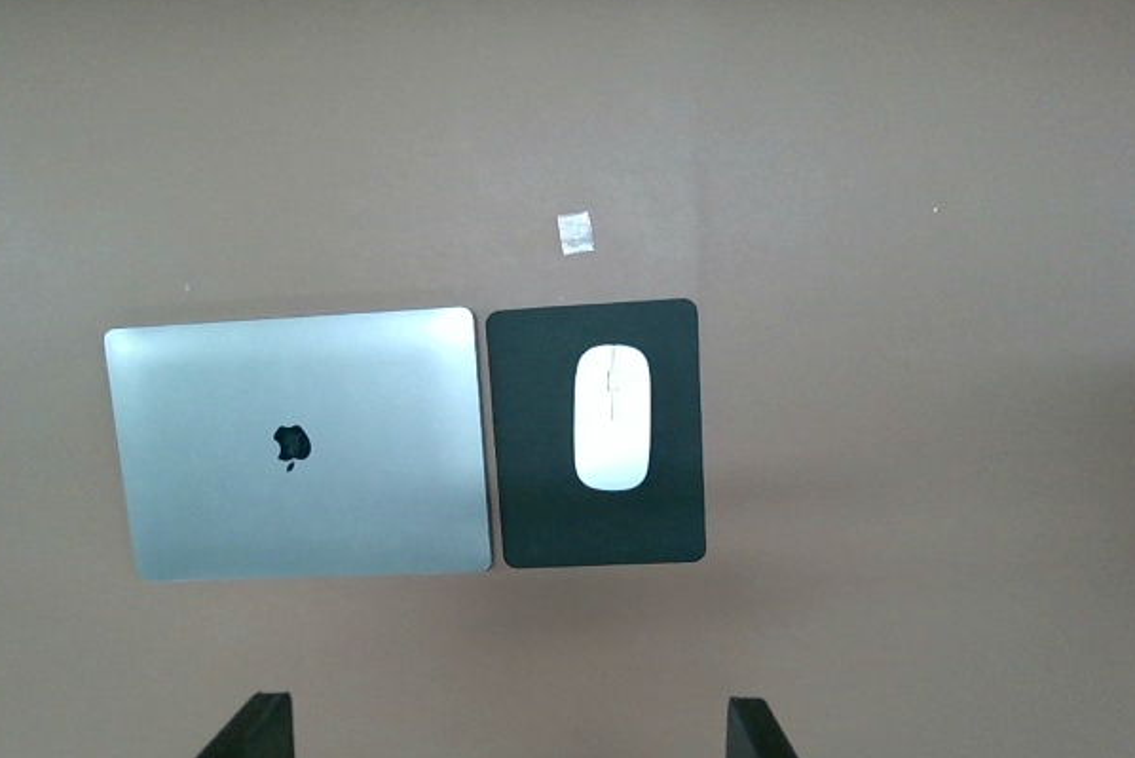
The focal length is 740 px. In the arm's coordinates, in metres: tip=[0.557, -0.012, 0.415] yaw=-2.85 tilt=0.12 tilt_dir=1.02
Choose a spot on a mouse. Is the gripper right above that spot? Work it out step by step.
Mouse: pixel (610, 415)
Going straight down, the gripper lands at: (593, 425)
Offset right in the image: about 0.014 m
Offset up in the image: about 0.007 m
Image right, in the arm's axes = (cos(yaw), sin(yaw)) = (cos(-2.85), sin(-2.85)) = (-0.958, -0.287)
Image up, in the arm's axes = (-sin(yaw), cos(yaw)) = (0.287, -0.958)
Move = offset right * image right + offset up * image up = 0.014 * (-0.958, -0.287) + 0.007 * (0.287, -0.958) = (-0.011, -0.011) m
New position = tip + move = (0.557, -0.012) + (-0.011, -0.011) = (0.546, -0.023) m
Length of the move = sqrt((-0.011)^2 + (-0.011)^2) = 0.016 m
Lined up (within 0.02 m)? 0.016 < 0.02, so yes
